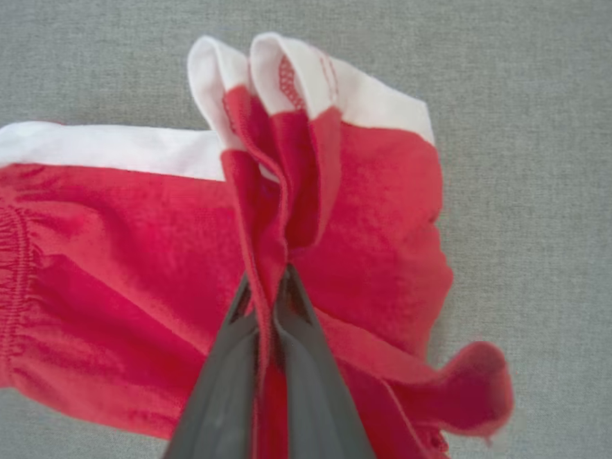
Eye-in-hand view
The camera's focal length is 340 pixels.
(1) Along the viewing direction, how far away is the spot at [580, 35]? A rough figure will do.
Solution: 165 mm
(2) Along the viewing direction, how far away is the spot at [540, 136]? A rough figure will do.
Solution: 164 mm
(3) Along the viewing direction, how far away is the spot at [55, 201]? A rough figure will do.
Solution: 142 mm
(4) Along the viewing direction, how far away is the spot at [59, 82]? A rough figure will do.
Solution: 160 mm
